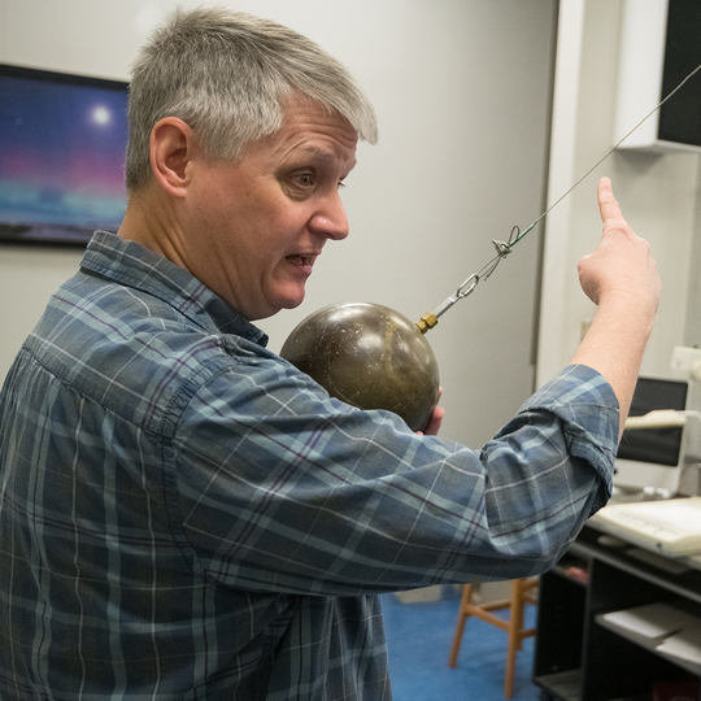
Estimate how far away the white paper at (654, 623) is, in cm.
250.8
